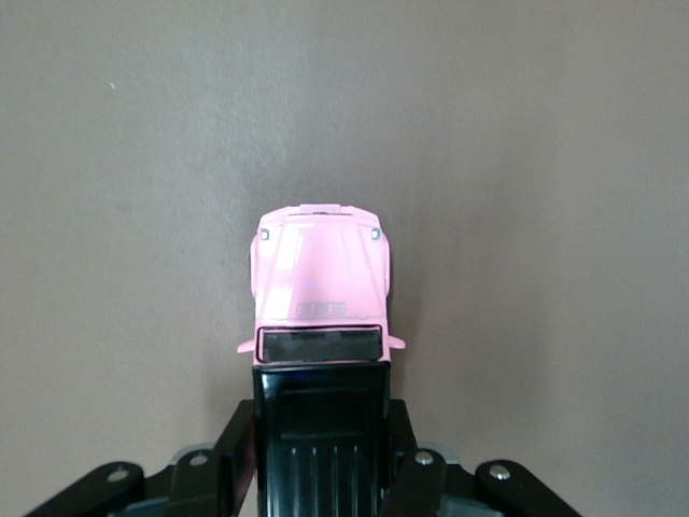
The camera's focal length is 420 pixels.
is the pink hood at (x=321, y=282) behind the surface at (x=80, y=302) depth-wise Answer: no
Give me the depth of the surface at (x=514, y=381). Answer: around 18.2 cm
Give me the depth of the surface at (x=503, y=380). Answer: around 18.2 cm
